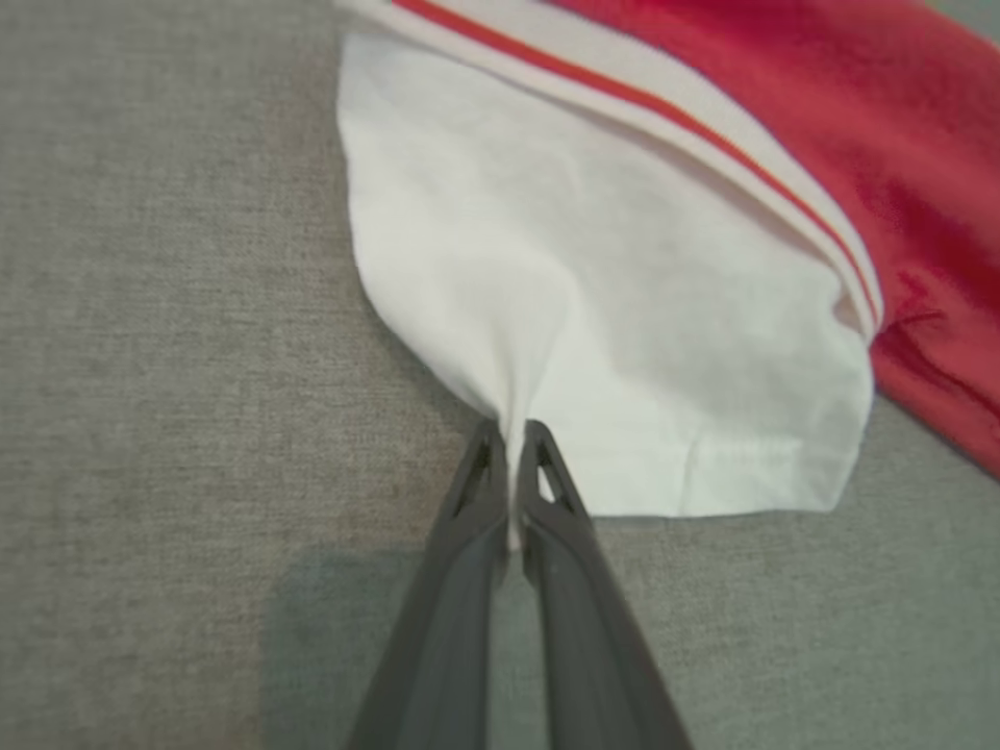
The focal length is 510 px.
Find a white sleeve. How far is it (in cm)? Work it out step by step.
Position in the image: (608, 314)
Endpoints: (349, 213), (863, 428)
Size in the image = √((863 - 349)² + (428 - 213)²) = 557 px
Real size ≈ 13.2 cm
Depth = focal length × real size / size in the image = 510 × 13.2 / 557 = 12.1 cm
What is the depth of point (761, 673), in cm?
12.8
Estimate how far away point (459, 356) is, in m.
0.113
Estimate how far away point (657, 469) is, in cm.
12.7
